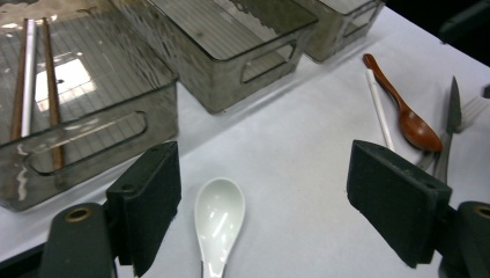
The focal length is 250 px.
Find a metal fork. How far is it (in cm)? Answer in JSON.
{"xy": [463, 123], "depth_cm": 33.8}
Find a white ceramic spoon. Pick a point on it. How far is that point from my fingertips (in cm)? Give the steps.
Where the fingertips would meet: pixel (267, 153), depth: about 11.2 cm
White ceramic spoon: pixel (217, 224), depth: about 21.7 cm
Forward = object depth - fingertip depth = 21.7 - 11.2 = 10.5 cm
Right of the fingertips: about -3.3 cm
Down from the fingertips: about 6.7 cm
Straight-line distance = sqrt(forward^2 + right^2 + down^2) = sqrt(10.5^2 + (-3.3)^2 + 6.7^2) = 12.9 cm
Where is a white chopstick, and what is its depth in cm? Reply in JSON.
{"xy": [379, 110], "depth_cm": 32.9}
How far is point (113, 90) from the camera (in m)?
0.276
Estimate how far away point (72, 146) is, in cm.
23.1
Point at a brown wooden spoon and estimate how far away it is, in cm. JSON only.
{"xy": [410, 112], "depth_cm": 31.7}
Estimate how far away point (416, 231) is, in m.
0.068
